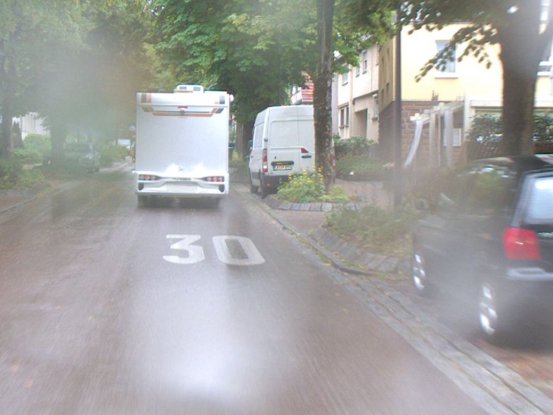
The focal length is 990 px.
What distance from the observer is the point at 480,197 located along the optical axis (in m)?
7.61

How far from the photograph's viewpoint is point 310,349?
7531mm

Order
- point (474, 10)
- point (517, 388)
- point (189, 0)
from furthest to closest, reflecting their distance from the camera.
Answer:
1. point (189, 0)
2. point (474, 10)
3. point (517, 388)

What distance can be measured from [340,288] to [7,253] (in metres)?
5.13

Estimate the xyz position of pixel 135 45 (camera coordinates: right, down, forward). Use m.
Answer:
(-6.30, -6.91, 43.64)

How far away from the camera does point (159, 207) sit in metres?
22.8

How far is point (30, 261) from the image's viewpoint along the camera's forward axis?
1266 centimetres

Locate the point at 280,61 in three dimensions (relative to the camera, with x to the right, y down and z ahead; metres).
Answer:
(0.19, -6.10, 43.38)

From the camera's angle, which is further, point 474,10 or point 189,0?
point 189,0

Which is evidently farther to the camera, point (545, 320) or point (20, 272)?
point (20, 272)

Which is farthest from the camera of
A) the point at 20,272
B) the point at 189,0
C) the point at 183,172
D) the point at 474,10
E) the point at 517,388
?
the point at 189,0

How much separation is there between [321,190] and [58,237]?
9.07 m

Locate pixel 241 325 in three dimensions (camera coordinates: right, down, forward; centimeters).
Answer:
(-30, 95, 852)

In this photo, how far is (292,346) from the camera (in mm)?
7590

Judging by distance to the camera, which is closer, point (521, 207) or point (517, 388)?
point (517, 388)

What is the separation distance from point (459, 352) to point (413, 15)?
6.89 metres

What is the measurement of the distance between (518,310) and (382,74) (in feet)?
122

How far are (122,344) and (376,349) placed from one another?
1.92 meters

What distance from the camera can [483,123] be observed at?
23833mm

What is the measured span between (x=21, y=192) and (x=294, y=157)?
7667mm

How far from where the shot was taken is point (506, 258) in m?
7.66

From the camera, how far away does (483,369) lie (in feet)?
24.2

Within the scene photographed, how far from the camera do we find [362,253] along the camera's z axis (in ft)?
42.1
